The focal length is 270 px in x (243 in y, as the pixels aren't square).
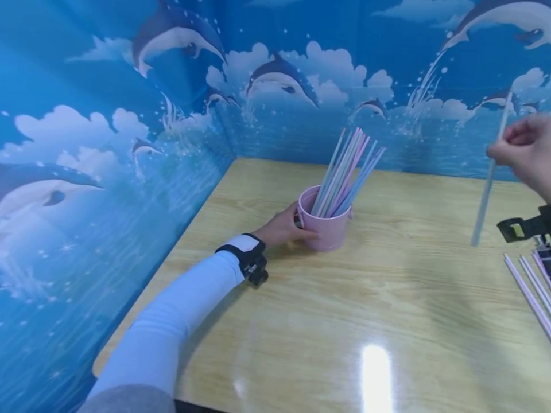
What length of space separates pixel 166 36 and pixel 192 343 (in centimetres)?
54.5

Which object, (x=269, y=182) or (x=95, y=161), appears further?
(x=269, y=182)

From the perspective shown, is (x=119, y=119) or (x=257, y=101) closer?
(x=119, y=119)

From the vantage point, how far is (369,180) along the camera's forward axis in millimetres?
662

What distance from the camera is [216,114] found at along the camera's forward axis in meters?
0.650

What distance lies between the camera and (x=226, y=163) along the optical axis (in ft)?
2.474

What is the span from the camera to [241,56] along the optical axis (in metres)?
0.520

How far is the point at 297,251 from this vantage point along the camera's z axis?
53.7 cm

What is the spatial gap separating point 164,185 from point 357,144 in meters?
0.386

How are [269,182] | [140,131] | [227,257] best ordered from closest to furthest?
[227,257] < [140,131] < [269,182]

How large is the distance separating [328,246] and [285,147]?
1.103 feet

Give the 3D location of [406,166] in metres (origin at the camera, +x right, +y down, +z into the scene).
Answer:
(0.325, -0.111, 0.650)

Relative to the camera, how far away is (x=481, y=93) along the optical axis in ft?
1.490

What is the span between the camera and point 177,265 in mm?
536

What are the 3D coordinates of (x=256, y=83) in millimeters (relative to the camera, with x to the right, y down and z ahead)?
(-39, -282, 569)

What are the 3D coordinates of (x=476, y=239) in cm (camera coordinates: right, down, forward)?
(29.6, 5.4, 37.5)

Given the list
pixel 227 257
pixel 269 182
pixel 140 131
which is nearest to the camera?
pixel 227 257

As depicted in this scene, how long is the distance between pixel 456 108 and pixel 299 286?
475 millimetres

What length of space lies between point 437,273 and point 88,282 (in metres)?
0.571

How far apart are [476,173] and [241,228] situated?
23.26 inches

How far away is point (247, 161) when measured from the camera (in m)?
0.784

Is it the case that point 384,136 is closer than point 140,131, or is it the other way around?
point 140,131

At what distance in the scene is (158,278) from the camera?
0.514m
